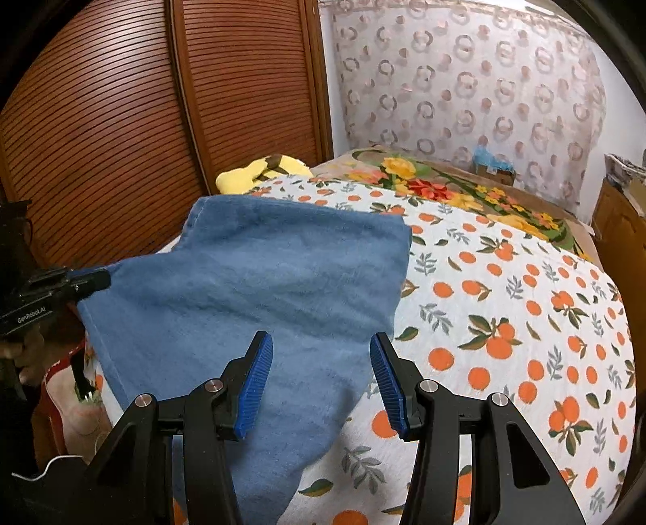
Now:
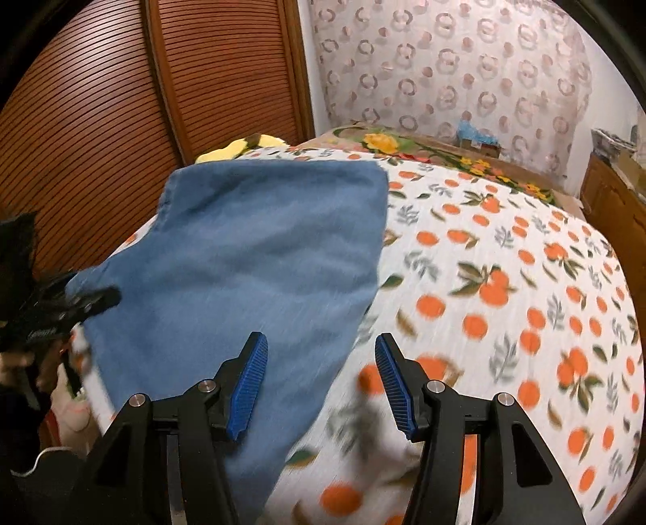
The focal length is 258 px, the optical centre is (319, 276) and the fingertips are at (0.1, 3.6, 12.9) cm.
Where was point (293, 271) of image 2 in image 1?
[312, 315]
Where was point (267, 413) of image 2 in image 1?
[279, 436]
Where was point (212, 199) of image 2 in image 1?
[236, 232]
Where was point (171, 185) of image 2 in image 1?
[195, 211]
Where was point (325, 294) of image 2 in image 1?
[341, 340]
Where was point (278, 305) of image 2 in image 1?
[295, 344]
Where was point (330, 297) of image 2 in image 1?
[346, 343]
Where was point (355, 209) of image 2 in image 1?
[378, 263]
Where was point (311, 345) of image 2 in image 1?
[325, 385]
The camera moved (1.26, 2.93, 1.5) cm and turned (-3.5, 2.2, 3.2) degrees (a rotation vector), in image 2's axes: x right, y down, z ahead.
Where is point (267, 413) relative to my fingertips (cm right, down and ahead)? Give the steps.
Match in image 1: (279, 436)
Lens distortion: too large to triangulate
Depth ≈ 12.8 cm
Right of the camera ≈ -2.9 cm
Down from the camera ≈ 7.7 cm
From the fingertips = (right, down, depth) - fingertips = (-2.9, 7.7, 12.8) - (0.1, 3.6, 12.9) = (-3.0, 4.1, -0.1) cm
Between the fingers? no
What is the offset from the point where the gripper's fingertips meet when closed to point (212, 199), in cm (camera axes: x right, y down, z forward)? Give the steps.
Match in image 1: (236, 232)
Lens distortion: too large to triangulate
Depth ≈ 25.1 cm
Right of the camera ≈ -11.4 cm
Down from the camera ≈ -8.3 cm
From the fingertips = (right, down, depth) - fingertips = (-11.4, -8.3, 25.1) - (0.1, 3.6, 12.9) = (-11.5, -11.9, 12.2) cm
Between the fingers? no
